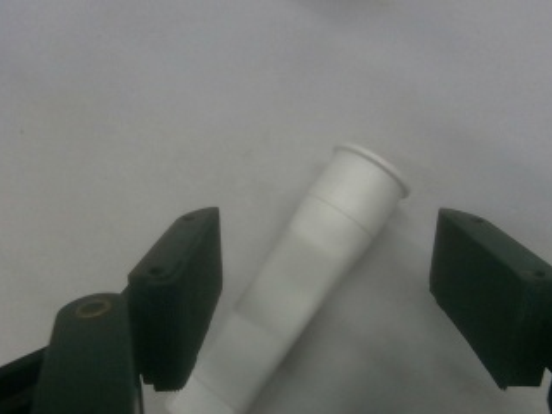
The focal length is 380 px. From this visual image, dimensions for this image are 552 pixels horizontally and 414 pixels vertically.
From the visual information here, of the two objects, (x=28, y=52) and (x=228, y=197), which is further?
(x=28, y=52)

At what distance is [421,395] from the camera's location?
0.11 m

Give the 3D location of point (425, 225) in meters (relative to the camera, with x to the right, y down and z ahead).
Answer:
(0.049, 0.006, 0.121)

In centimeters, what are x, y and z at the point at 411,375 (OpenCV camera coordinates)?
(4.1, 5.1, 11.1)

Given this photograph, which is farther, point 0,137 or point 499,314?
point 0,137

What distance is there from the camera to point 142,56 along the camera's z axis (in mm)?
151

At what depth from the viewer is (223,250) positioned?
0.420 feet

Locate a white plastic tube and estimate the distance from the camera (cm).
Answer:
(307, 285), 10.0 cm

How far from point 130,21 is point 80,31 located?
2.2cm

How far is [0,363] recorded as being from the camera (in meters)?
0.13

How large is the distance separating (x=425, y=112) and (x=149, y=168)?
101 millimetres

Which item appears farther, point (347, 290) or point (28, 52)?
point (28, 52)

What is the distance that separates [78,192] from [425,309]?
12.8 cm

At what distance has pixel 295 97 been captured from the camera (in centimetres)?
13.8

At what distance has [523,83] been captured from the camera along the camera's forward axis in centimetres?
12.7

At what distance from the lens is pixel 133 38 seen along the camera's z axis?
0.15 meters

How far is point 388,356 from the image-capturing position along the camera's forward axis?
0.11 m

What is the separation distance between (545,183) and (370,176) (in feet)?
0.21
